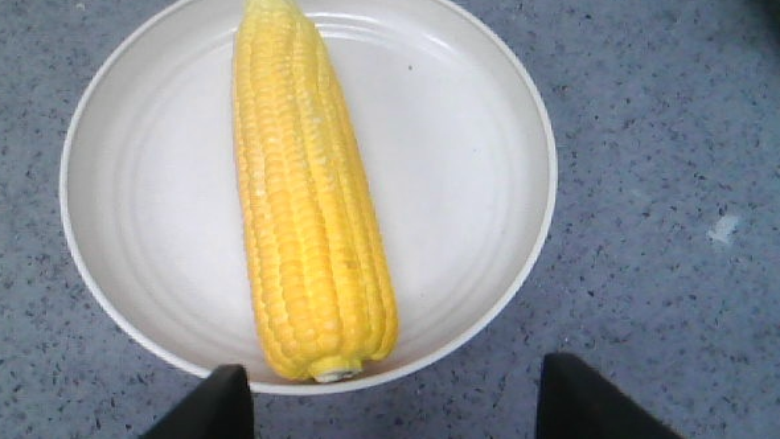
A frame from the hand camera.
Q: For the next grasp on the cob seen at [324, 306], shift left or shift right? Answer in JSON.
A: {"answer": "left"}
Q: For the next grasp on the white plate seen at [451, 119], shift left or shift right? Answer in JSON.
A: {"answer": "right"}
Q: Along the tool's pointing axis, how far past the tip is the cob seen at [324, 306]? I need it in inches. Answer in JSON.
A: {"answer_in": 3.3}
